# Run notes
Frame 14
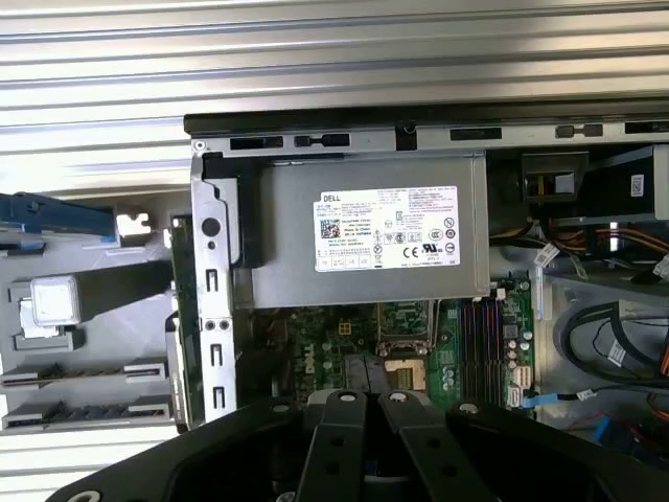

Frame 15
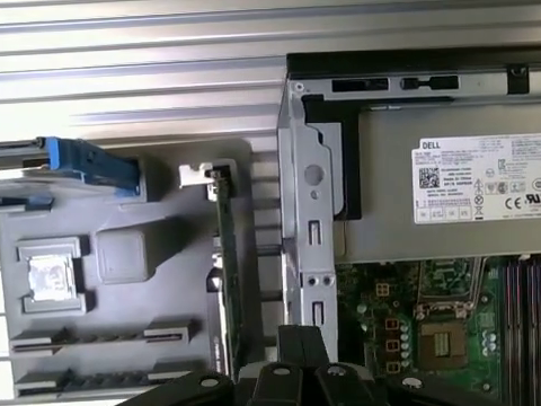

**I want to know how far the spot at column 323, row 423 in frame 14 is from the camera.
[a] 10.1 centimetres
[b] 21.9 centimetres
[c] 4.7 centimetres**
a

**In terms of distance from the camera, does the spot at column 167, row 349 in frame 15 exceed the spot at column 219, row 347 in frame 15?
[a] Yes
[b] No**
a

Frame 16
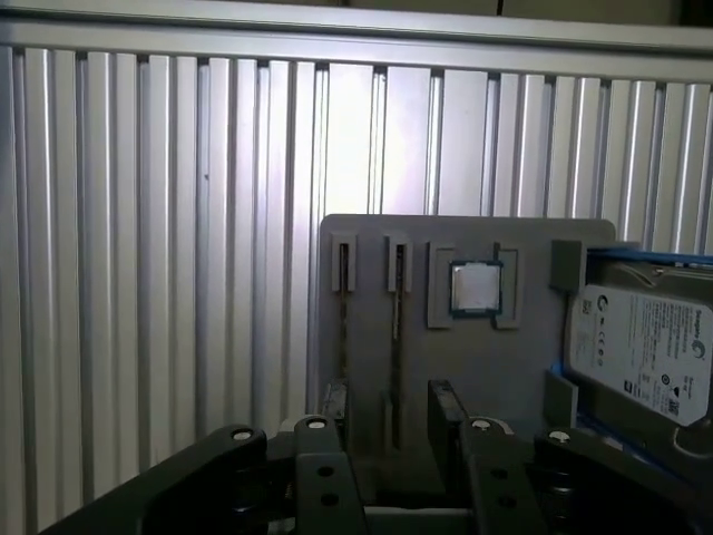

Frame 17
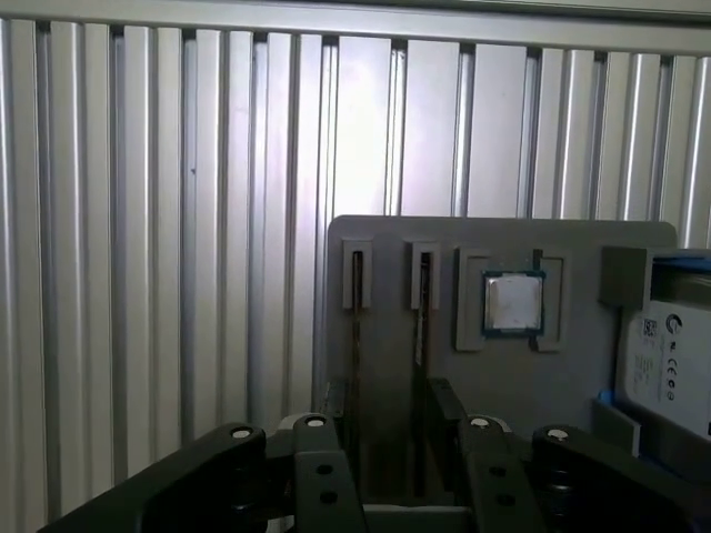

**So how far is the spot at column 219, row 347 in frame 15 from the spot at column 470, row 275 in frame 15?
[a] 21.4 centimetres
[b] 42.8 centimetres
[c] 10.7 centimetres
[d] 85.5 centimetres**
a

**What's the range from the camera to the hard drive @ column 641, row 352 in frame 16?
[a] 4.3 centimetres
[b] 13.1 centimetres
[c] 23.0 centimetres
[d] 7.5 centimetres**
c

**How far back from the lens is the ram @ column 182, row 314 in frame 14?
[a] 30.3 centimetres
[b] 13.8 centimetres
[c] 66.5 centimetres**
a

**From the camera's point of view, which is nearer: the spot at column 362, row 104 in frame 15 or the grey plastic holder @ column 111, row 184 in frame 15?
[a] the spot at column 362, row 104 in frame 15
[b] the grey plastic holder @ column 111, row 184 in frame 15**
a

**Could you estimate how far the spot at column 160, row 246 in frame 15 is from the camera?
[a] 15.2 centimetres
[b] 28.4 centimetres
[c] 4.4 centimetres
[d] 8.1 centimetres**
b

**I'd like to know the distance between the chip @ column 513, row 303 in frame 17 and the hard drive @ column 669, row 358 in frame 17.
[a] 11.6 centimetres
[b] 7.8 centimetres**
b

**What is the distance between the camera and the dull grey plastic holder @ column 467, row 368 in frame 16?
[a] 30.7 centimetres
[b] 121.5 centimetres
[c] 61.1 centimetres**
a

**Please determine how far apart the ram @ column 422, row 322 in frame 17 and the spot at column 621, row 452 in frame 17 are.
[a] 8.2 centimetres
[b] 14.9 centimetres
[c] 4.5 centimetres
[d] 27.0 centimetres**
b

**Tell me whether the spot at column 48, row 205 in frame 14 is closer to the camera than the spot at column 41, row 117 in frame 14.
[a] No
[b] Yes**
b

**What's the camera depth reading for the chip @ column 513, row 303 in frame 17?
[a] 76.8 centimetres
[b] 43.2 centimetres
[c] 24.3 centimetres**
c

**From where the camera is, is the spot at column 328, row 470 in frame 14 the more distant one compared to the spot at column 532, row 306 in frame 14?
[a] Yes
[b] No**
b

